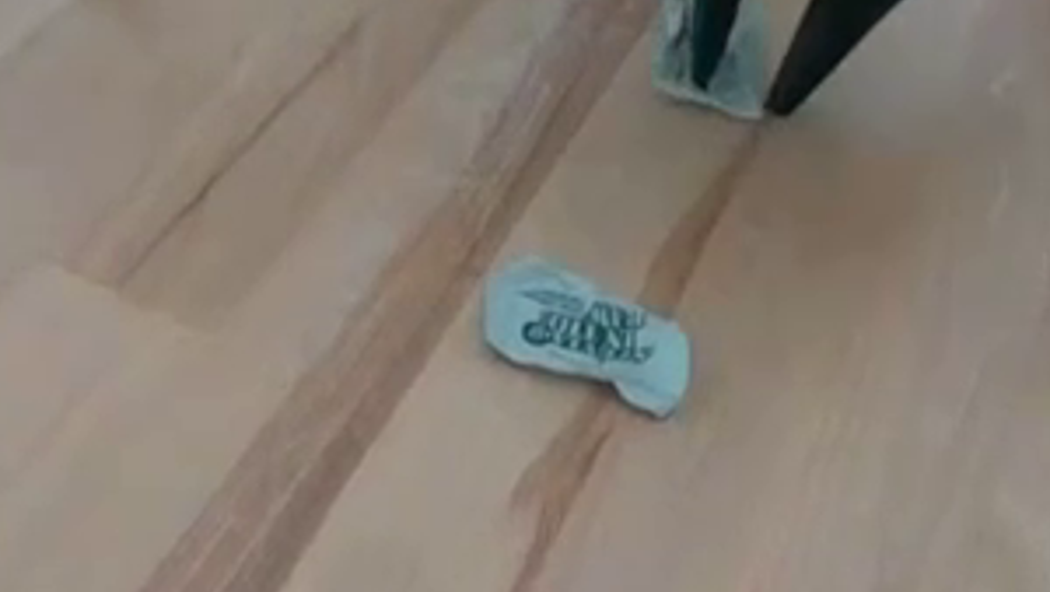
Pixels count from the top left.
camera range to the lone sachet - 0.285m.
the lone sachet overall length - 0.054m.
